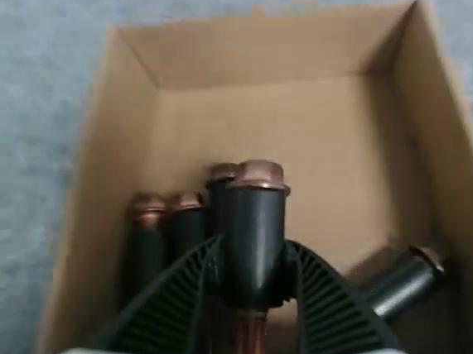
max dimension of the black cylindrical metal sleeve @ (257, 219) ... 0.037 m
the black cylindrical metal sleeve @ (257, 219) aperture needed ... 0.018 m
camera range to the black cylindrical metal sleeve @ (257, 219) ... 0.117 m
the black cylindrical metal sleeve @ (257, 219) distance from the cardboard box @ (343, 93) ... 0.126 m
